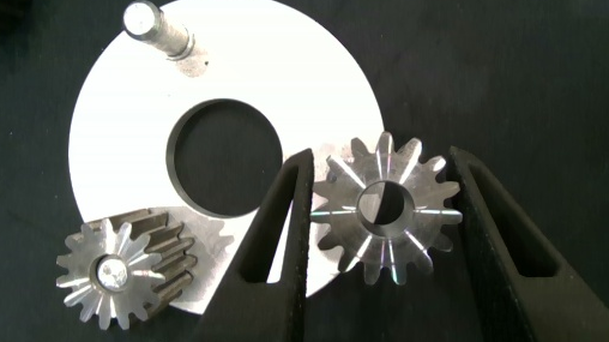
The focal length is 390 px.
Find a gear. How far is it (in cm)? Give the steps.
Position in the image: (391, 245)
Edge pixels: (364, 272), (407, 144)
Size in the image = √((407 - 364)² + (272 - 144)²) = 135 px
Physical size ≈ 3.7 cm
Depth = focal length · physical size / size in the image = 390 · 3.7 / 135 = 10.7 cm
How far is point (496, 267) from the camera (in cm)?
8.1
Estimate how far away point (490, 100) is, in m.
0.165
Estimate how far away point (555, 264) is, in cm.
7.8
